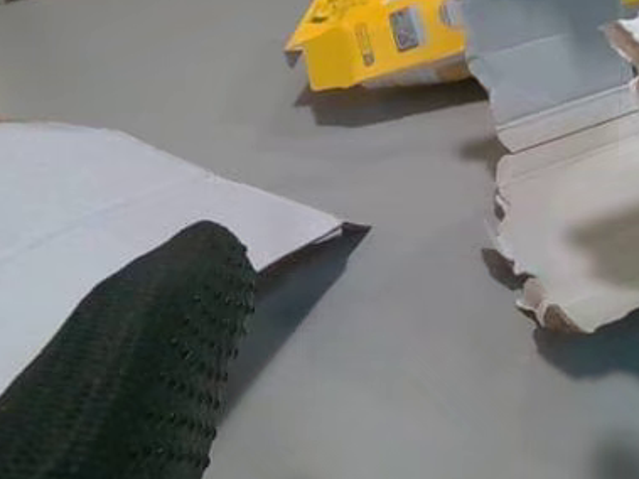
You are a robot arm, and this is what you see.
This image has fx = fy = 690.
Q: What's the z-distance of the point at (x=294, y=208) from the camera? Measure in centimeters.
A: ~23.9cm
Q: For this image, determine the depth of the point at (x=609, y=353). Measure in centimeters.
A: ~18.5cm
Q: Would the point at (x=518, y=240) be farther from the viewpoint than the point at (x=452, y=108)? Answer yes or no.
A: no
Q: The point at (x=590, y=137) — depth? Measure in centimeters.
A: ~22.4cm
